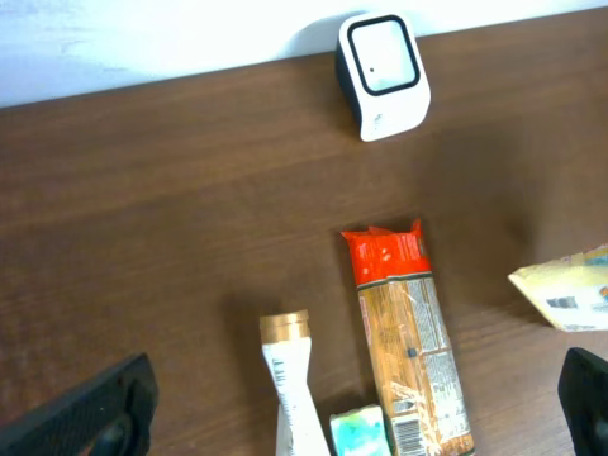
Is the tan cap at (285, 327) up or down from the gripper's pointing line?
Down.
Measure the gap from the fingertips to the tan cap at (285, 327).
About 308mm.
